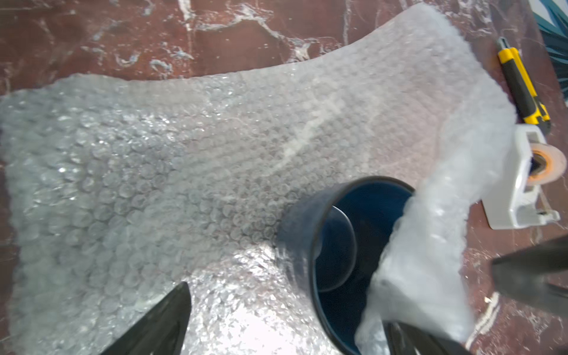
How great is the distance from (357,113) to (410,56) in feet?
0.421

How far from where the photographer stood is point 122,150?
15.2cm

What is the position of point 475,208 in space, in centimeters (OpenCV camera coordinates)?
(24.8, 3.8, 25.6)

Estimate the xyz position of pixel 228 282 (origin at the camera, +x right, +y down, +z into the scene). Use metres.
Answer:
(-0.044, 0.079, 0.159)

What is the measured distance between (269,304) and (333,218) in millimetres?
89

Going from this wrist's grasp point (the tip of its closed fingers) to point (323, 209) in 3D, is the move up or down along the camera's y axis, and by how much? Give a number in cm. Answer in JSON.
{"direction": "up", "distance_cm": 3.5}

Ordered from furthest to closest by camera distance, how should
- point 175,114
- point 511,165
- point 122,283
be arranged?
point 511,165 > point 175,114 > point 122,283

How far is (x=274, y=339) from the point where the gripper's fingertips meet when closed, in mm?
99

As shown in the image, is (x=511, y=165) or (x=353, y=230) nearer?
(x=353, y=230)

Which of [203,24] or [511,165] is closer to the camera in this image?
[203,24]

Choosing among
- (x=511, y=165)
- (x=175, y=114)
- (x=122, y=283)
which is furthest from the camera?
(x=511, y=165)

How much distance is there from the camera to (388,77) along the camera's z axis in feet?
0.813

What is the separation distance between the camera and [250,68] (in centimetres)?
19.5

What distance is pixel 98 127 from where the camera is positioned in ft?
0.493

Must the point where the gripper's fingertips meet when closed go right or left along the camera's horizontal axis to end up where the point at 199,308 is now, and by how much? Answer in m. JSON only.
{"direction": "left", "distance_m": 0.064}

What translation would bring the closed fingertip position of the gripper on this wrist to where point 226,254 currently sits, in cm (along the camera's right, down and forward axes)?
(-4.6, 0.8, 6.7)

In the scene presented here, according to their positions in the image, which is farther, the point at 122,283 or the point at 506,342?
the point at 506,342

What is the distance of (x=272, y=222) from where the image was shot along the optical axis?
0.581 ft

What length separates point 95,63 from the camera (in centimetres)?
15.6

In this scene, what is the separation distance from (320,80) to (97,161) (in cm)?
21.0

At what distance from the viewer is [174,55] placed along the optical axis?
175 mm

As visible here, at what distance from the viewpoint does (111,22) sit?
165mm

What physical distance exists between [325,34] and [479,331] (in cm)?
36.4

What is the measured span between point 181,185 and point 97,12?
0.491 feet

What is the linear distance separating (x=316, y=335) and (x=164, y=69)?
25.2cm

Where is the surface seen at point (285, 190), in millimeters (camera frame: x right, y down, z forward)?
(3, 12, 185)

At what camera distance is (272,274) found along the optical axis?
0.170 metres
